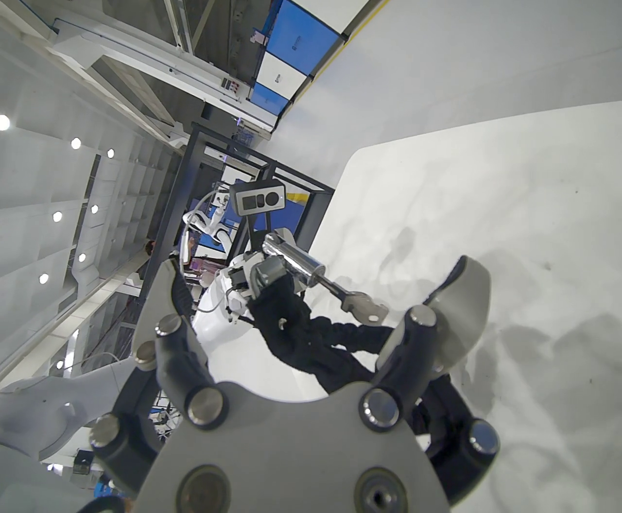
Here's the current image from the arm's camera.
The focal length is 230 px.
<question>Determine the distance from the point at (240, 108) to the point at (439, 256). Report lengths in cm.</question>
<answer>563.6 cm</answer>
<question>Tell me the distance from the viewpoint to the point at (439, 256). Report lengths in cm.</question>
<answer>32.8 cm</answer>
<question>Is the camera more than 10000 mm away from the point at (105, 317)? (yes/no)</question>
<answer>No</answer>
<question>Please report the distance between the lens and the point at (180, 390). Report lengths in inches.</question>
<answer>2.4 in</answer>
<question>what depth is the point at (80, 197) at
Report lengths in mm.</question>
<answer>4714 mm</answer>
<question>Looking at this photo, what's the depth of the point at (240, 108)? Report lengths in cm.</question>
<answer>487.3 cm</answer>
